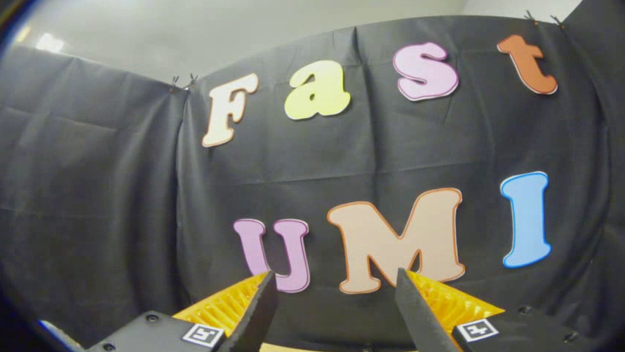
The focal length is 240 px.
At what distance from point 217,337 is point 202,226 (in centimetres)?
90.9

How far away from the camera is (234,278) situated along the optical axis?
0.785 meters

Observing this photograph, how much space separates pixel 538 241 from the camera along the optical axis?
424mm

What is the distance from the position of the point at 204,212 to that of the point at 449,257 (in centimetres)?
85.7

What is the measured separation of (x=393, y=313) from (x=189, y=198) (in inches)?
34.93

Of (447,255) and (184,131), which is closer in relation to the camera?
(447,255)

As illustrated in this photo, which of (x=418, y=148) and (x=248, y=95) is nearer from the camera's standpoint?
(x=418, y=148)

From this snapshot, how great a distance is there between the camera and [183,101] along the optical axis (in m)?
1.067

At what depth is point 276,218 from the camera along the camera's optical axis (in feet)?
2.441

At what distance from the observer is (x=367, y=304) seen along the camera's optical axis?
0.599 meters

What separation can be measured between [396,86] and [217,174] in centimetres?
72.4

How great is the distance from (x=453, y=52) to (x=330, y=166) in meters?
0.609

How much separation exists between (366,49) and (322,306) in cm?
98.9

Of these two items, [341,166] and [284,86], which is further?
[284,86]

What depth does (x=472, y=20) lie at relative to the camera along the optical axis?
57.8 centimetres

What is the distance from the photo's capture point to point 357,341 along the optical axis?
1.928ft

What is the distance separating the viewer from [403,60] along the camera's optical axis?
0.668 m

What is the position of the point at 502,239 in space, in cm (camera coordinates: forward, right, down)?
(47.9, 50.1, 19.8)

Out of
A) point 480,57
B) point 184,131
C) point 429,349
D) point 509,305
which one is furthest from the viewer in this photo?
point 184,131

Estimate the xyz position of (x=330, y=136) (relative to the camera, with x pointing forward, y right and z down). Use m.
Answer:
(0.717, 0.053, -0.135)

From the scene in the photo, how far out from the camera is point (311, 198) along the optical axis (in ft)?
2.314

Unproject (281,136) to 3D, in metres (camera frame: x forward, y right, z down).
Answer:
(0.790, -0.106, -0.148)

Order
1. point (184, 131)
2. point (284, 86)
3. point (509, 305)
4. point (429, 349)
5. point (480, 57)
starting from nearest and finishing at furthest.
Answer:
point (429, 349) → point (509, 305) → point (480, 57) → point (284, 86) → point (184, 131)
